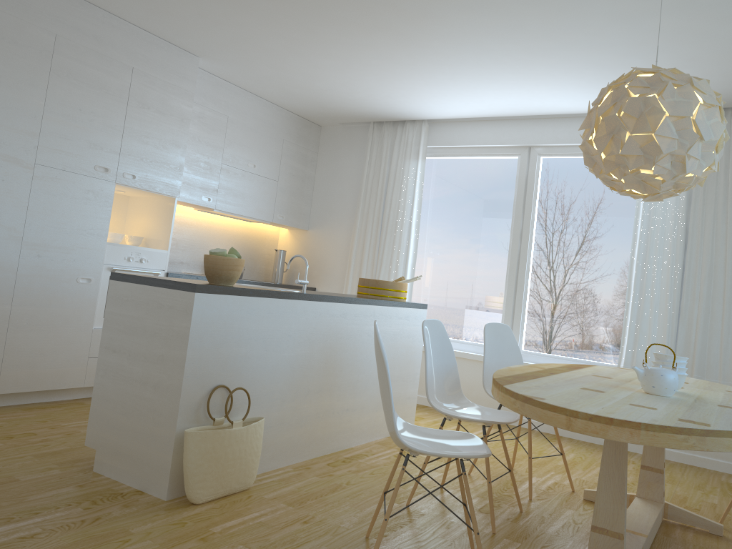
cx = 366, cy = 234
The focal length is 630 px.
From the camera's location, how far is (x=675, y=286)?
15.8 ft

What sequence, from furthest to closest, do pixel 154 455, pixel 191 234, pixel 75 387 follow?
1. pixel 191 234
2. pixel 75 387
3. pixel 154 455

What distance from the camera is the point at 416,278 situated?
475cm

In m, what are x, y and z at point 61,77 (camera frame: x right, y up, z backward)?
(-1.99, 1.03, -4.13)

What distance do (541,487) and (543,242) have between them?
8.06ft

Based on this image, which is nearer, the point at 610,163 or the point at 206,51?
the point at 610,163

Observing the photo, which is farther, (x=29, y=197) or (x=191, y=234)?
(x=191, y=234)

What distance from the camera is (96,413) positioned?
3.06 meters

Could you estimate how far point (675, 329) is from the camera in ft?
15.7

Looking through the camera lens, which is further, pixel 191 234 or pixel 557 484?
pixel 191 234

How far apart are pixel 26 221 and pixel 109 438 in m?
1.72

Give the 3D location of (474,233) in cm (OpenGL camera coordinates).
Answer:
(102, 1, -594)

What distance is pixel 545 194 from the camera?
5646mm

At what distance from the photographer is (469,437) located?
2.57 metres

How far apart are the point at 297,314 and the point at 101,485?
124 cm

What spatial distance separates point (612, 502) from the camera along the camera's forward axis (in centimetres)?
229

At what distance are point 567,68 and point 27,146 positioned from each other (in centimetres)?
361

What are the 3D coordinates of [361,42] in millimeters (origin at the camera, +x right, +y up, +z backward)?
(-32, 1335, -4400)

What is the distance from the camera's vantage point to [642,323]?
4910 millimetres

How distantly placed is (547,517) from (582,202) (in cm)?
303

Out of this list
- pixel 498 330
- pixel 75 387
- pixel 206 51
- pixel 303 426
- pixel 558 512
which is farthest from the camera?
pixel 206 51

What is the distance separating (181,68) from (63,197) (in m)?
1.43

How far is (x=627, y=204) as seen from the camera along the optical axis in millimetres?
5277
